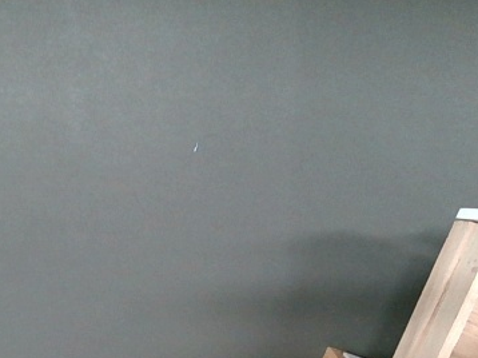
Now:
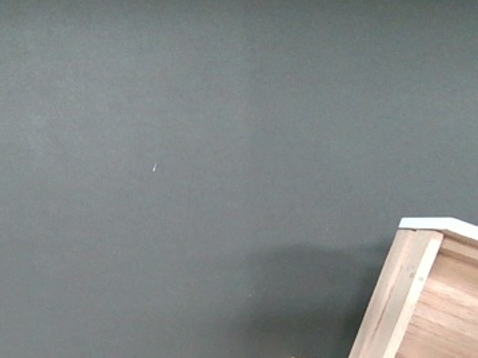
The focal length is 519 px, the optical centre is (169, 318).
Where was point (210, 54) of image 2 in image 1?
[260, 28]
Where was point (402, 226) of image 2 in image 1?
[461, 217]
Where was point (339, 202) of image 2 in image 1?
[387, 189]
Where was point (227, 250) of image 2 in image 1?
[267, 235]
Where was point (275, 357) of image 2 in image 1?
[311, 347]
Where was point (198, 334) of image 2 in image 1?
[233, 321]
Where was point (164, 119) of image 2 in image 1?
[209, 96]
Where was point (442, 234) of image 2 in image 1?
out of view
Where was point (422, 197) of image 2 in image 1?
[473, 186]
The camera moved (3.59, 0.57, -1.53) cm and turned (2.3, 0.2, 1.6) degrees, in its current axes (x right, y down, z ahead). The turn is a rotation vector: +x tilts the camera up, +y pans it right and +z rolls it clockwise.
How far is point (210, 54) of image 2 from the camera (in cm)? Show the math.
Match in image 1: (260, 28)
Lens distortion: small
Without the rotation = (260, 28) rotated by (-2.3, -0.2, -1.6) degrees = (249, 53)
Parallax in x = 249 - 210 = 39 px
Pixels from centre = 249 - 169 = 80 px
Depth = (focal length * move right - pixels from centre * move ahead) / parallax = (519 * 3.59 - 80 * (-1.53)) / 39 = (1863.21 - (-122.4)) / 39 = 1985.61 / 39 = 50.9 cm
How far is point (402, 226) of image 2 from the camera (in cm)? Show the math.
Match in image 1: (461, 217)
Lens distortion: small
Without the rotation = (461, 217) rotated by (-2.3, -0.2, -1.6) degrees = (454, 231)
Parallax in x = 454 - 402 = 52 px
Pixels from centre = 454 - 169 = 285 px
Depth = (focal length * move right - pixels from centre * move ahead) / parallax = (519 * 3.59 - 285 * (-1.53)) / 52 = (1863.21 - (-436.05)) / 52 = 2299.26 / 52 = 44.2 cm
